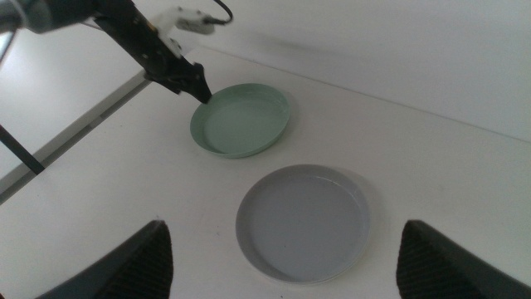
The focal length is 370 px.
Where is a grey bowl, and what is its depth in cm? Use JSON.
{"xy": [303, 223], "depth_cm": 52.2}
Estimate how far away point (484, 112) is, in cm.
57.0
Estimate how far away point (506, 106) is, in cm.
54.3
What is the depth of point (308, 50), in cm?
70.3
